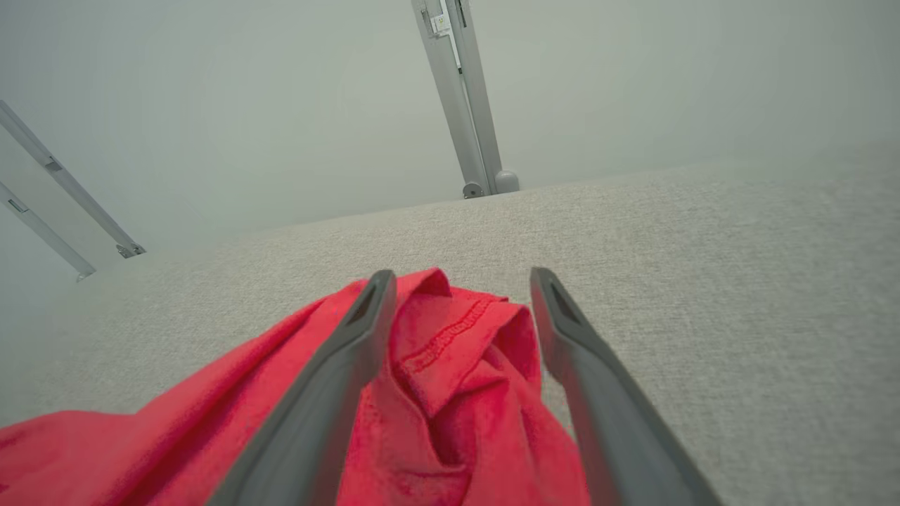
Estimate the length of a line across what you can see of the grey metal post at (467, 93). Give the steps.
True size ≈ 7.2 cm
Opposite edges: (441, 101), (486, 89)
Apparent size = √((486 - 441)² + (101 - 89)²) = 47 px
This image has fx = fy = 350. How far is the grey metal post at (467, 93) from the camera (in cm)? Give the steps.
Distance from the camera = focal length · true size / apparent size = 350 · 7.2 / 47 = 53.6 cm
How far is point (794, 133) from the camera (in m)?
0.459
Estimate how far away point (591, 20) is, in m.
0.438
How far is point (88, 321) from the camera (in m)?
0.331
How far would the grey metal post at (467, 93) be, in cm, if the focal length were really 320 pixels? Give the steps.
Distance from the camera = focal length · true size / apparent size = 320 · 7.2 / 47 = 49.0 cm
